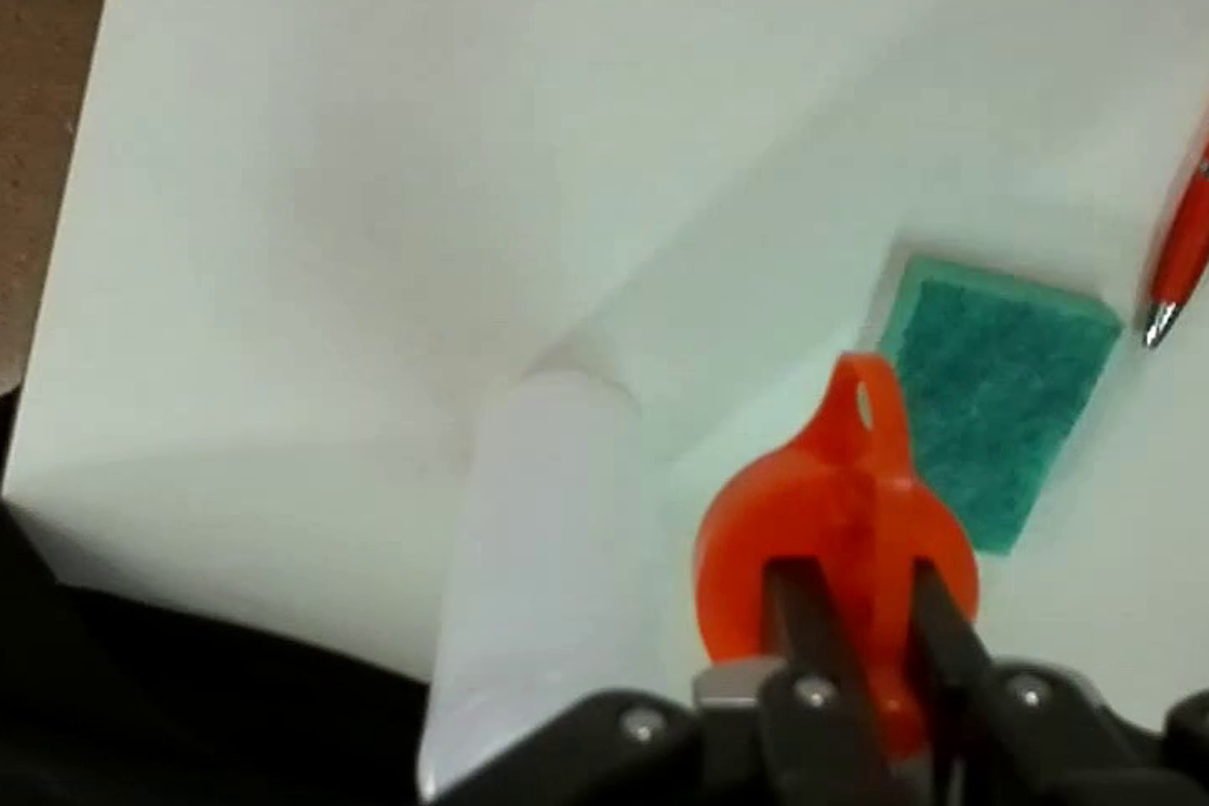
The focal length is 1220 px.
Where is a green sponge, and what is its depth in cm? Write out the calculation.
Pixel: (995, 340)
Edge pixels: (880, 351), (1064, 438)
Apparent span = √((1064 - 880)² + (438 - 351)²) = 204 px
Real span ≈ 6.3 cm
Distance = focal length · real span / apparent span = 1220 · 6.3 / 204 = 37.7 cm
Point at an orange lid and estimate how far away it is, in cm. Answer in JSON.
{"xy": [833, 503], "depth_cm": 16.7}
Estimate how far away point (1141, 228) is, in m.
0.35
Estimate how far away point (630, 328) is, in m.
0.36
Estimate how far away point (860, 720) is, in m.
0.12
